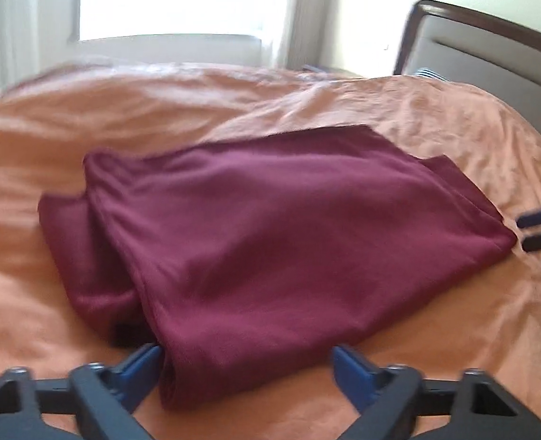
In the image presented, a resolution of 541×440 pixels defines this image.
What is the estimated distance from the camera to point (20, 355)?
152 mm

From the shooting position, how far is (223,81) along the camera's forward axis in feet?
1.974

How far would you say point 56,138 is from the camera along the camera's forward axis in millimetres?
339

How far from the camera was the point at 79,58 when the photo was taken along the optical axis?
199.1 cm

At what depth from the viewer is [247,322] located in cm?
20.4

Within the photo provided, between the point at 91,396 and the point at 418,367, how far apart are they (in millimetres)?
198

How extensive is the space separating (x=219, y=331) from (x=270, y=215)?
11.8cm

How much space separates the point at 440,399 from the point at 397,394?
0.015 m

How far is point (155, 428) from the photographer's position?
139 mm

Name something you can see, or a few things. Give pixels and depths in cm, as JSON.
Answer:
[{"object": "dark-framed padded headboard", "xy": [504, 61], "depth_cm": 123.7}]

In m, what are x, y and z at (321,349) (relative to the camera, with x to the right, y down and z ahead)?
(0.031, 0.075, 0.199)

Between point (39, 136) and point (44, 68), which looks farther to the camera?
point (44, 68)

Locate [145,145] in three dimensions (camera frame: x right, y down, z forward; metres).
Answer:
(-0.138, -0.086, 0.376)

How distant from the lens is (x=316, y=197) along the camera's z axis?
29.8cm

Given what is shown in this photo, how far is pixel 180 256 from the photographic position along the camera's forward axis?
0.241 meters

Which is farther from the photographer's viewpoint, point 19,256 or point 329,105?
point 329,105

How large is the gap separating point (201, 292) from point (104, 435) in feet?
0.540

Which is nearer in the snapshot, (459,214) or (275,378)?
(275,378)
